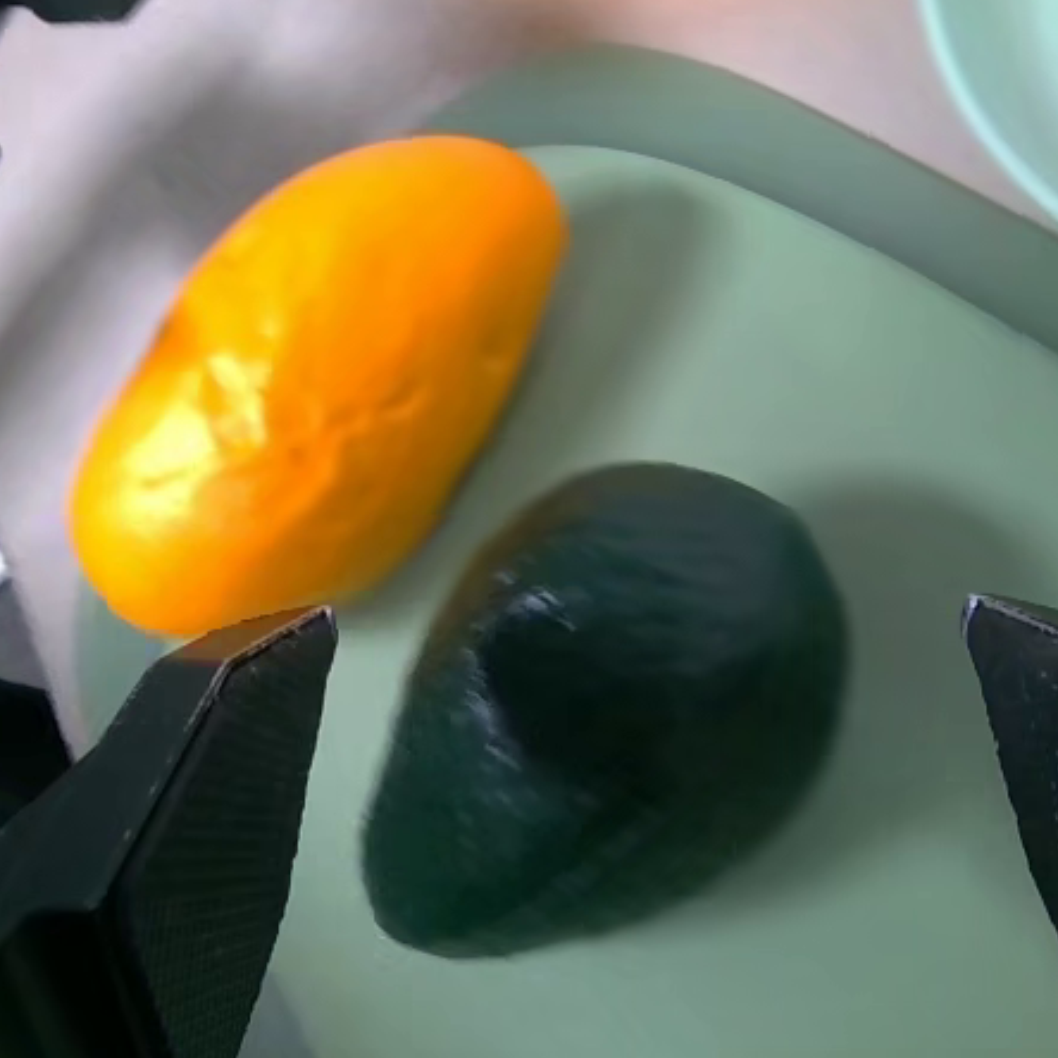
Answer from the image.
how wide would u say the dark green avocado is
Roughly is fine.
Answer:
5 cm
